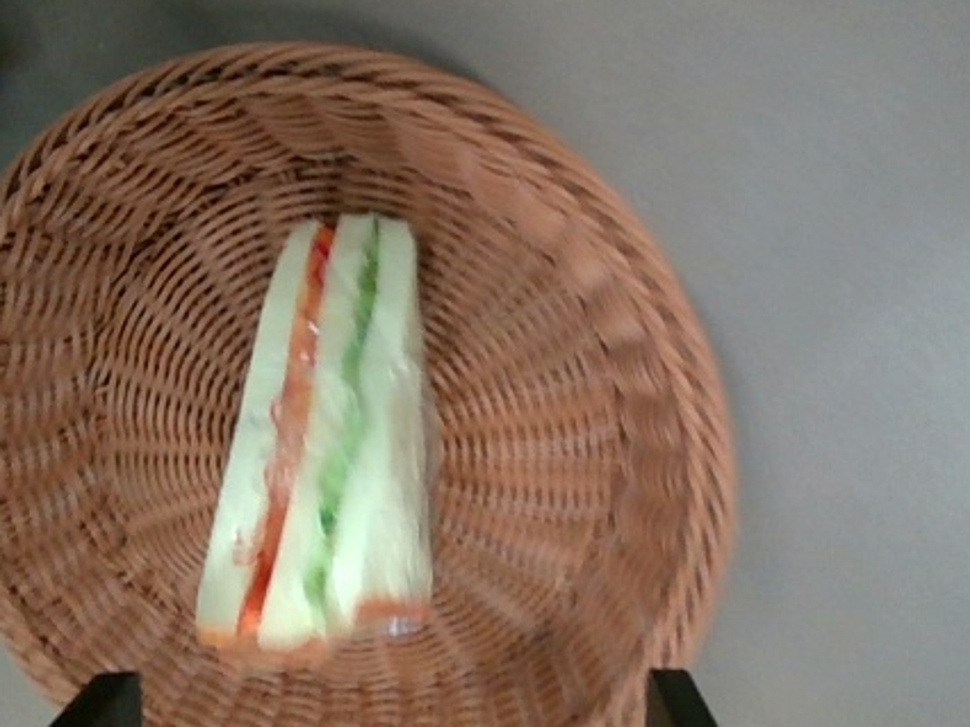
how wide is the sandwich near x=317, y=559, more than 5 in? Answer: nope
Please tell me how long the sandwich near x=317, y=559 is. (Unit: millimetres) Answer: about 146 mm
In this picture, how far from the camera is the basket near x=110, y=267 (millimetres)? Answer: about 340 mm
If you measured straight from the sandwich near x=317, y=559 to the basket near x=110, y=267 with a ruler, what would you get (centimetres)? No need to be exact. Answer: about 16 cm
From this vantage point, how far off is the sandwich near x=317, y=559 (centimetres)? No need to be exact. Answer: about 24 cm
